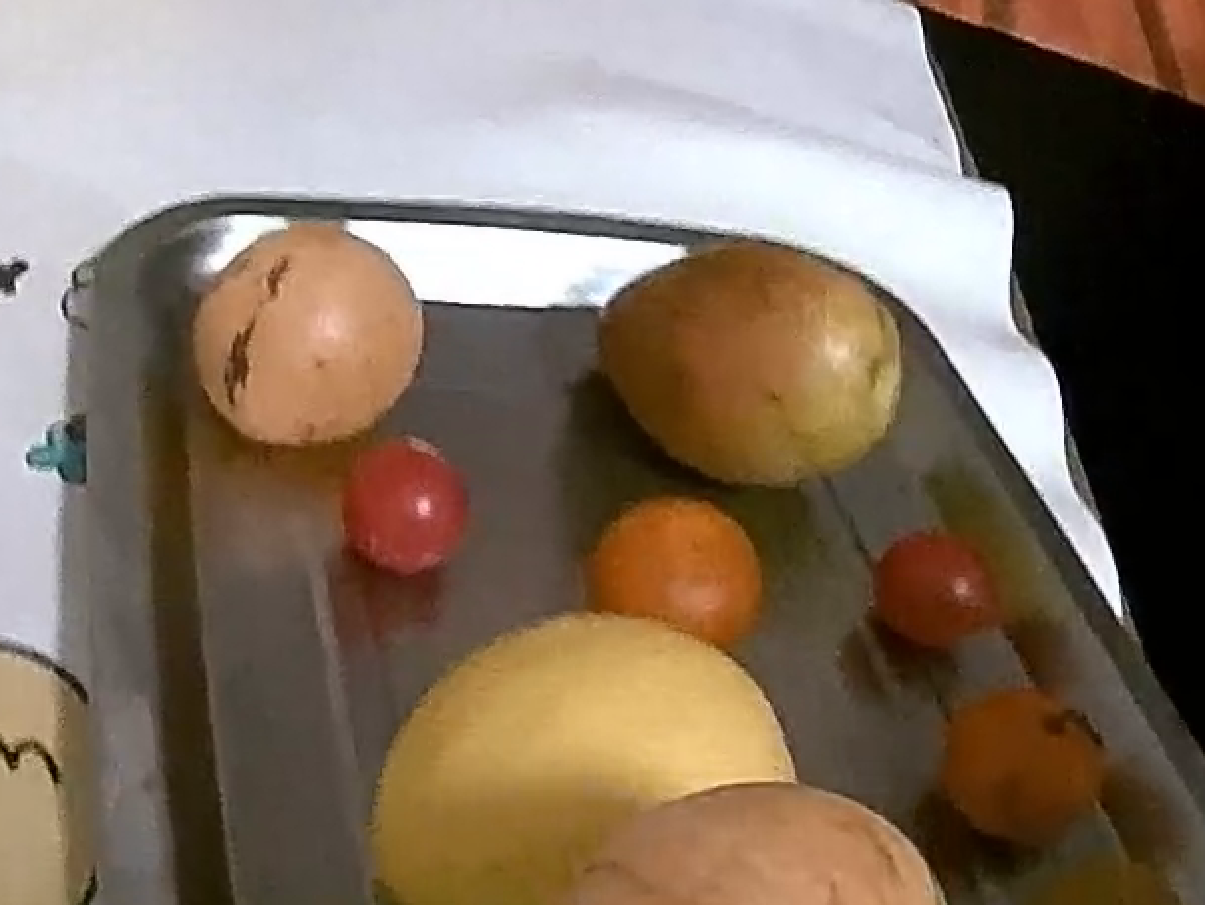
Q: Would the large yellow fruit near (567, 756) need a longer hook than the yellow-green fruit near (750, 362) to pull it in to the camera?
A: no
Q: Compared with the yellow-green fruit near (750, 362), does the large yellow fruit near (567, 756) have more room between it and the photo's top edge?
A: yes
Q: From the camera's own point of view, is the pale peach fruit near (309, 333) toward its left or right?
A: left
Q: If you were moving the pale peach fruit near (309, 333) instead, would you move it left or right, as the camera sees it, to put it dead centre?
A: right
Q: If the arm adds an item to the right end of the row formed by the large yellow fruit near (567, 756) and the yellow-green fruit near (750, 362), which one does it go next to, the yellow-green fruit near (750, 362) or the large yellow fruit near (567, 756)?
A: the yellow-green fruit
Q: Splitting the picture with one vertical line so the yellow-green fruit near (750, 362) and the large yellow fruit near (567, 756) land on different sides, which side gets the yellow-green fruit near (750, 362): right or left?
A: right
